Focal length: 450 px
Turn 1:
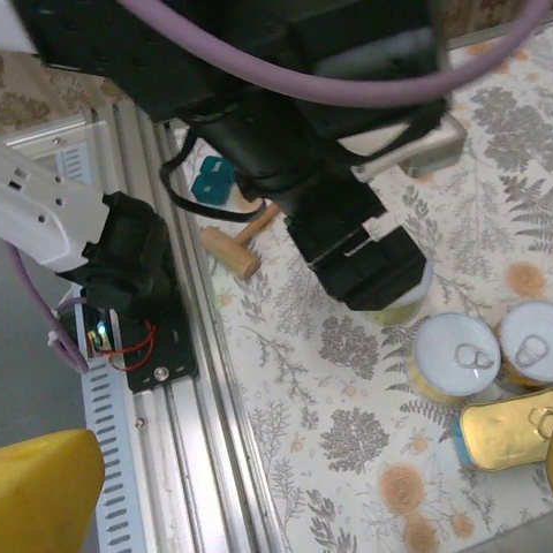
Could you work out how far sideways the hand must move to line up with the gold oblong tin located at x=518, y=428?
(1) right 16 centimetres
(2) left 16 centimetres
(1) right 16 centimetres
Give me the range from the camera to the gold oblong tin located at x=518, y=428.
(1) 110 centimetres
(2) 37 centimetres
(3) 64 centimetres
(2) 37 centimetres
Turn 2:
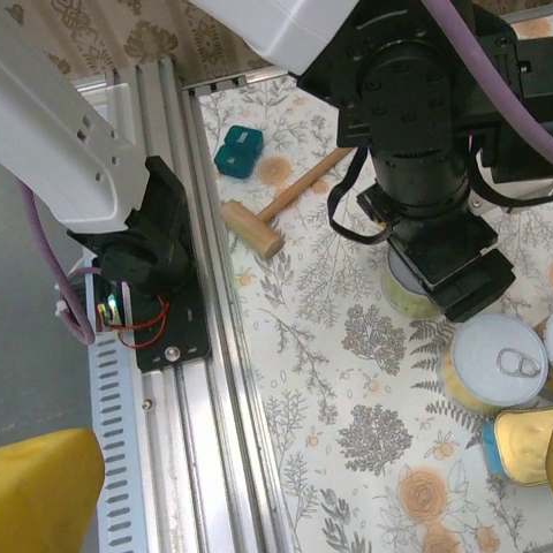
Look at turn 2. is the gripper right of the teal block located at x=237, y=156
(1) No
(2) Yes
(2) Yes
